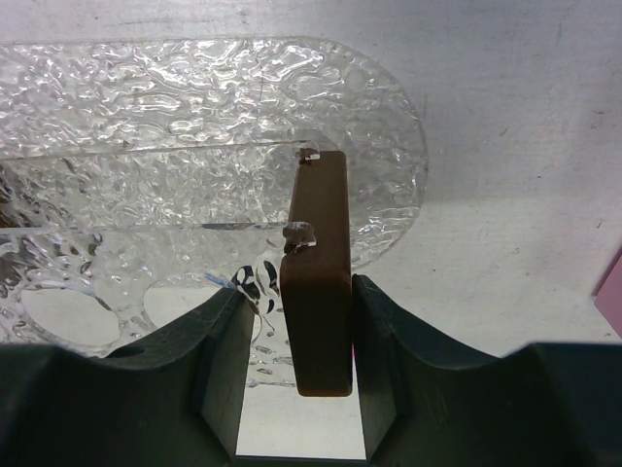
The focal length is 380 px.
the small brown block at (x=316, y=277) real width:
2 cm.
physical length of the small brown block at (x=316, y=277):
9 cm.
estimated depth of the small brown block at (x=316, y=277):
10 cm.
